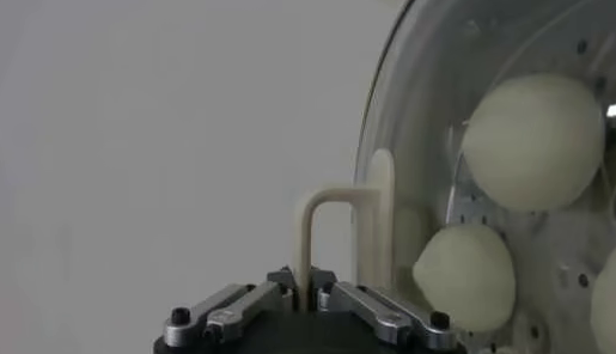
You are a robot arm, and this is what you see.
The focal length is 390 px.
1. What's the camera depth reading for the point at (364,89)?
About 0.521 m
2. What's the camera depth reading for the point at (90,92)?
About 0.462 m
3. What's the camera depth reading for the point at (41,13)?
About 0.451 m
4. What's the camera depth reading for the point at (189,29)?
About 0.484 m
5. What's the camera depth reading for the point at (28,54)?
About 0.447 m
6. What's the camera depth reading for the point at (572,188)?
About 0.190 m
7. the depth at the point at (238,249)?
About 0.489 m
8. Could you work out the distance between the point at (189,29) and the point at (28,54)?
About 0.194 m
